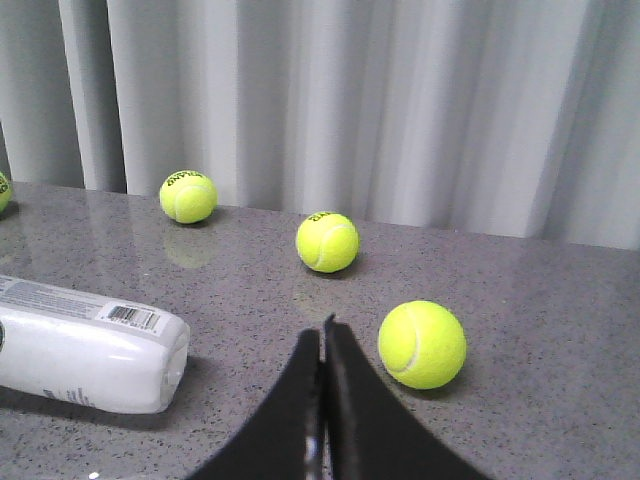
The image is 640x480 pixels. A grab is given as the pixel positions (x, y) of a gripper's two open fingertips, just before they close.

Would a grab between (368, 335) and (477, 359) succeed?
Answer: Yes

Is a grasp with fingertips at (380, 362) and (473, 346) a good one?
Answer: Yes

